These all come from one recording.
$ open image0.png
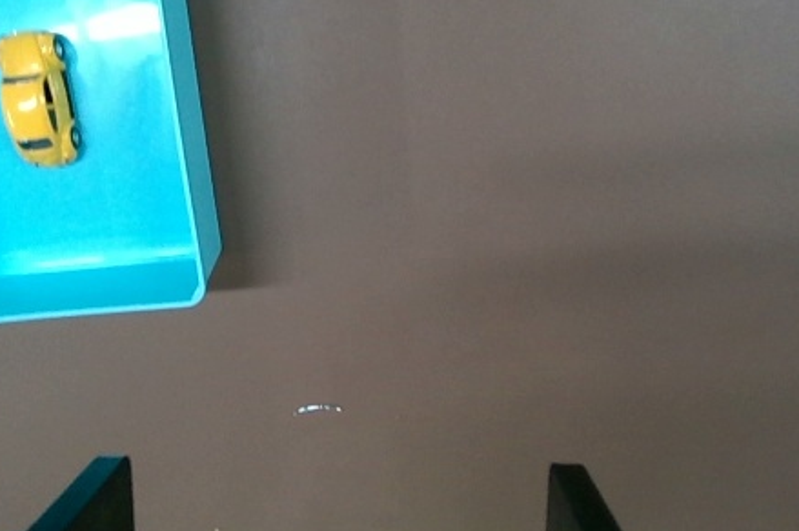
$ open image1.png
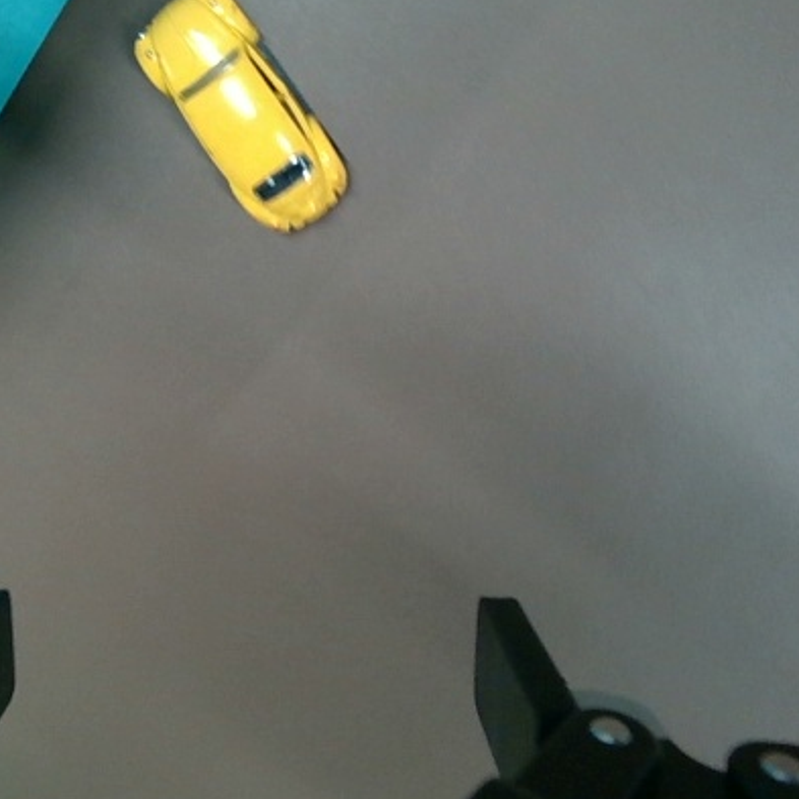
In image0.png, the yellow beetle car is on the left.
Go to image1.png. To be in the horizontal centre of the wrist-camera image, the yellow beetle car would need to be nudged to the right.
